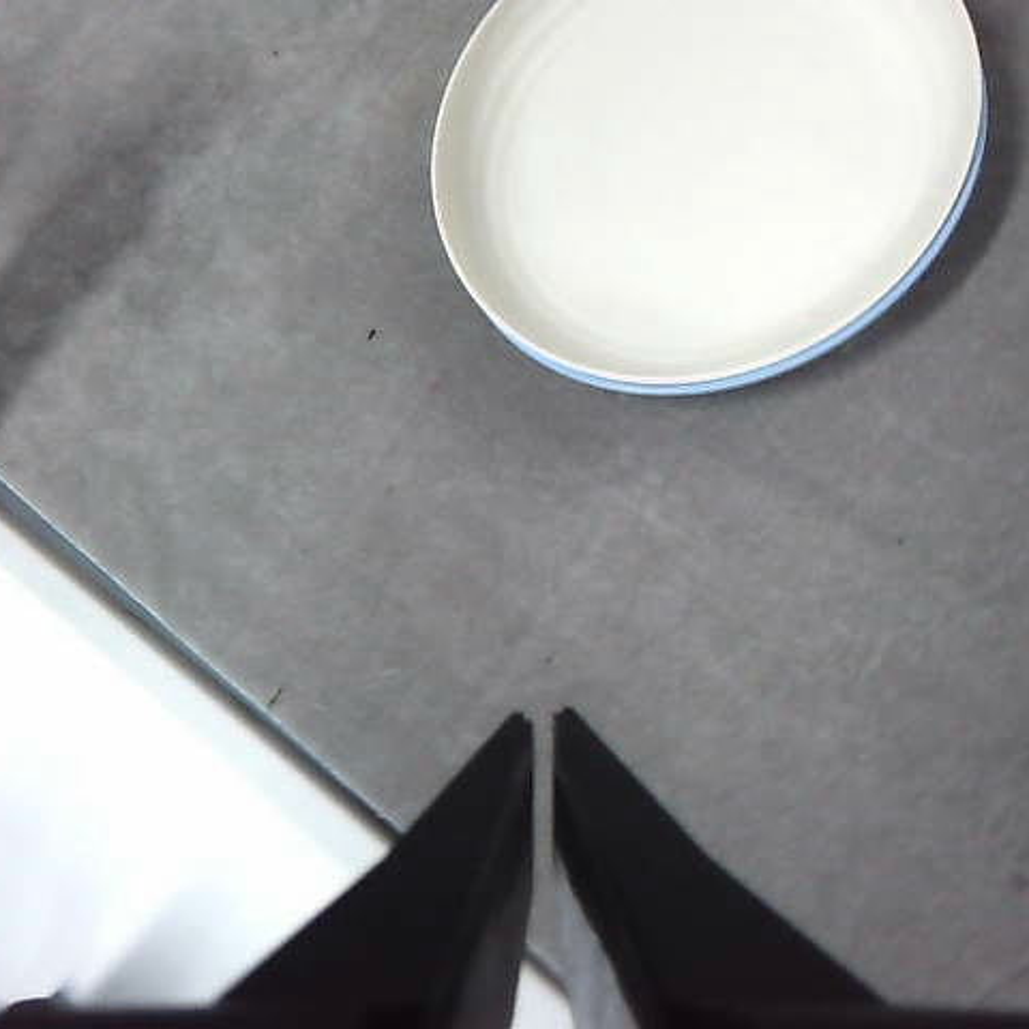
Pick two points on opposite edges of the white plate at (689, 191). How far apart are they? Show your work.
Real size ≈ 19.5 cm
Edges: (434, 196), (967, 196)
Apparent size = 967 − 434 = 533 px
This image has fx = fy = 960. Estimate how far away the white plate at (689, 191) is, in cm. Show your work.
Depth = focal length × real size / apparent size = 960 × 19.5 / 533 = 35.1 cm
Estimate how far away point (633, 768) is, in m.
0.329
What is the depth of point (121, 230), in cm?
49.0
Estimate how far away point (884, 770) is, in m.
0.303
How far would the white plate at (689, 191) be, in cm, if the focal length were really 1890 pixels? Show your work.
Depth = focal length × real size / apparent size = 1890 × 19.5 / 533 = 69.1 cm
